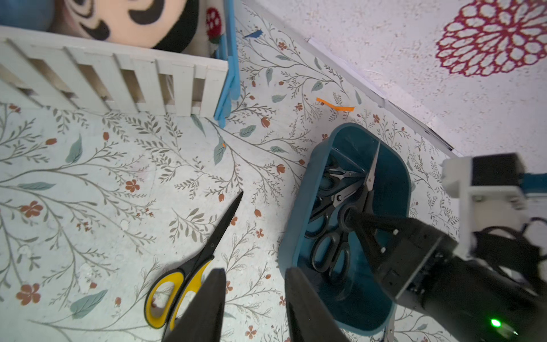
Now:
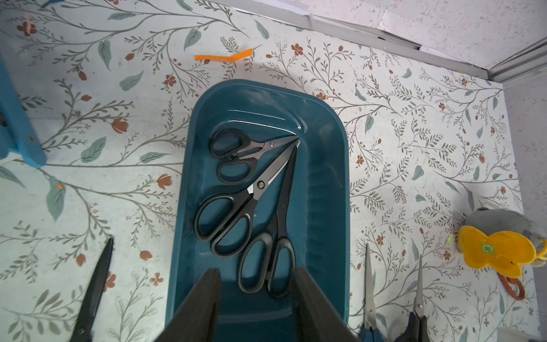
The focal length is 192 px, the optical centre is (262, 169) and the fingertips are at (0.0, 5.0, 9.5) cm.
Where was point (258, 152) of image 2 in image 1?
[341, 175]
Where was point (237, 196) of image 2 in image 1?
[323, 199]
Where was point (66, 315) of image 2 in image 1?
[203, 230]
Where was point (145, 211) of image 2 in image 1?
[264, 183]
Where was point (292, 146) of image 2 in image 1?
[362, 181]
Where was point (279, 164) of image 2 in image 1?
[352, 189]
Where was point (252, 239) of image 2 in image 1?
[326, 233]
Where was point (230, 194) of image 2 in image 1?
[320, 195]
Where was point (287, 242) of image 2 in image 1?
[347, 246]
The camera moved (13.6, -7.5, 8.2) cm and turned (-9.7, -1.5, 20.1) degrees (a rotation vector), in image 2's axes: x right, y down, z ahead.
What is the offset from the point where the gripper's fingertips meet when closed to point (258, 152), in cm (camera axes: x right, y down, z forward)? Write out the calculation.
Same point in image 1: (341, 175)
Lens distortion: small
With the camera's turn undone = (341, 175) rotated by (9.7, 1.5, -20.1) degrees = (340, 113)
Shift in x = 340 - 258 = 82 px
Pixels from centre = 340 - 262 = 78 px
Depth = (focal length * move right - pixels from centre * move ahead) / shift = (192 * 13.6 - 78 * 8.2) / 82 = (2611.2 - 639.6) / 82 = 1971.6 / 82 = 24.0 cm
Right of the camera ~ -0.4 cm
Down from the camera ~ -2.0 cm
Offset = (right, down, depth) - fingertips = (-0.4, -2.0, 24.0) - (0.0, 5.0, 9.5) = (-0.4, -7.0, 14.5) cm
If I closed now, would that point be between the fingertips? no
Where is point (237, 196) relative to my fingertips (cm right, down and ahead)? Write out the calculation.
Same point in image 1: (323, 199)
Lens distortion: small
With the camera's turn undone = (323, 199) rotated by (9.7, 1.5, -20.1) degrees = (329, 143)
Shift in x = 329 - 237 = 92 px
Pixels from centre = 329 - 262 = 67 px
Depth = (focal length * move right - pixels from centre * move ahead) / shift = (192 * 13.6 - 67 * 8.2) / 92 = (2611.2 - 549.4) / 92 = 2061.8 / 92 = 22.4 cm
Right of the camera ~ -2.9 cm
Down from the camera ~ 3.0 cm
Offset = (right, down, depth) - fingertips = (-2.9, 3.0, 22.4) - (0.0, 5.0, 9.5) = (-2.9, -2.0, 12.9) cm
If I closed now, would that point be between the fingertips? no
